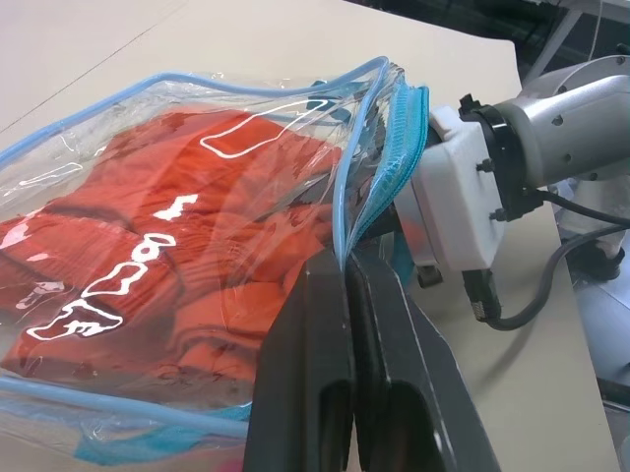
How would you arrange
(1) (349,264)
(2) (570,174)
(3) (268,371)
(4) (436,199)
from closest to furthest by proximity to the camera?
(3) (268,371) < (1) (349,264) < (4) (436,199) < (2) (570,174)

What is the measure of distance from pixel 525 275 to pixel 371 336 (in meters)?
0.220

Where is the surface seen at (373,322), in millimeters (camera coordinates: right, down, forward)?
(10, 14, 65)

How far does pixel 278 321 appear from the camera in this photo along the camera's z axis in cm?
7.0

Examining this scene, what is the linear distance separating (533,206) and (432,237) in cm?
9.1

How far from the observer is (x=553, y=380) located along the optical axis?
0.676 ft

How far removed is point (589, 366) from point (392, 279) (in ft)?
0.677

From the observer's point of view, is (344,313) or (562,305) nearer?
(344,313)

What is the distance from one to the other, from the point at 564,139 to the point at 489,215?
0.068 meters

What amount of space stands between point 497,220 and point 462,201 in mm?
40

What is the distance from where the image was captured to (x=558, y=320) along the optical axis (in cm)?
22.8

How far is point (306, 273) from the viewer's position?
76 mm

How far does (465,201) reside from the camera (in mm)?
140

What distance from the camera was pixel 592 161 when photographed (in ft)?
0.639

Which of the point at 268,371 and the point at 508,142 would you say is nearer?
the point at 268,371

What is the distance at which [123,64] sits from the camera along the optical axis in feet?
1.199

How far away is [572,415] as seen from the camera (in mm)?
196

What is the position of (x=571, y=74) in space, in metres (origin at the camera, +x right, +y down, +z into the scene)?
(0.133, -0.085, 0.198)

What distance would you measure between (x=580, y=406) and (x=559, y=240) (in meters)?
0.117

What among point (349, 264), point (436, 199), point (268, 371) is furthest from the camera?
point (436, 199)

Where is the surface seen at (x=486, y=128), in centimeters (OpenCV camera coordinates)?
(8.1, -5.2, 18.2)

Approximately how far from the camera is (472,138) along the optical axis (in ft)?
0.503

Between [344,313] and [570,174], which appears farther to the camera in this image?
[570,174]
